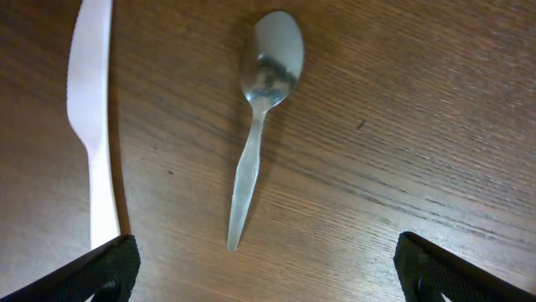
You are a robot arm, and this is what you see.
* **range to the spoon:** 0.122 metres
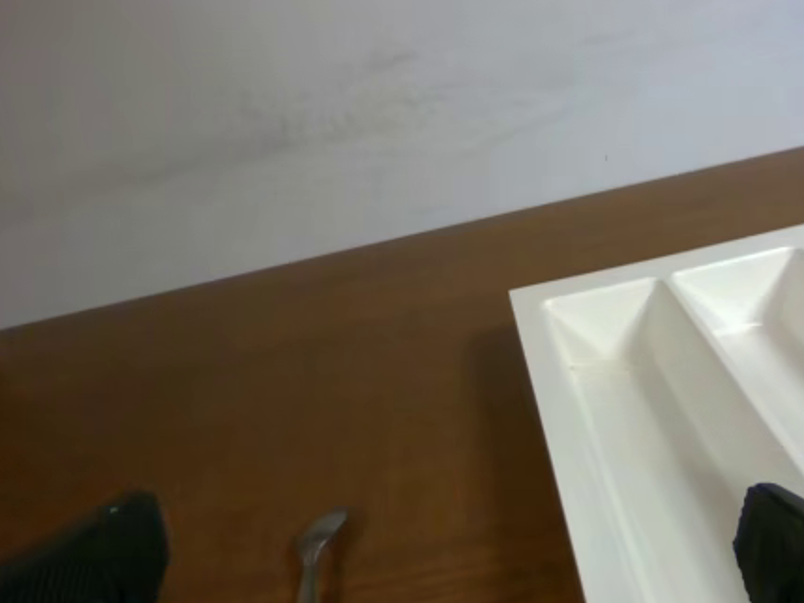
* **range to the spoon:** 0.317 metres
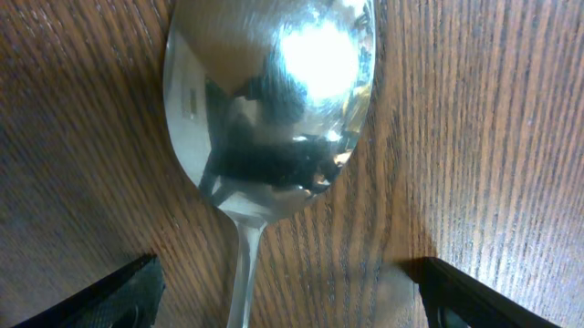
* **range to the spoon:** 0.060 metres
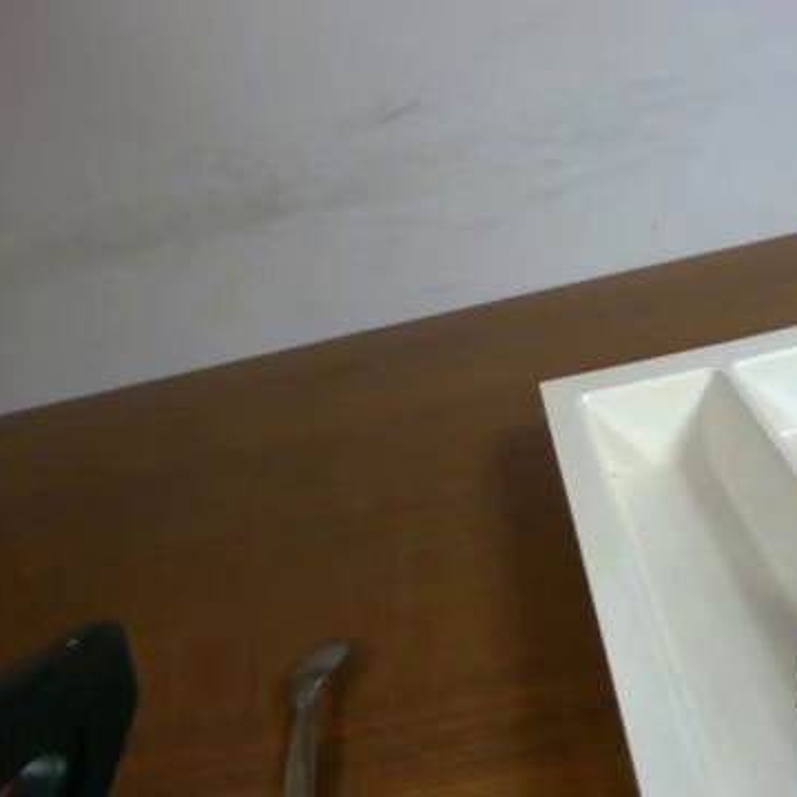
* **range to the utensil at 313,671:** 0.314 metres
